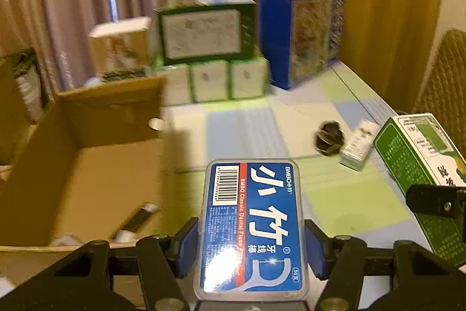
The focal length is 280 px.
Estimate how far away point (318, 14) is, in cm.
63.1
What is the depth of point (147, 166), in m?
0.467
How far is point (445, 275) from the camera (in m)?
0.064
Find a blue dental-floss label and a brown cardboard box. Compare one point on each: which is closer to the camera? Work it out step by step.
Blue dental-floss label: at (252, 246), depth ≈ 13.0 cm
Brown cardboard box: at (94, 159), depth ≈ 47.7 cm
Depths: 13.0 < 47.7
Answer: blue dental-floss label
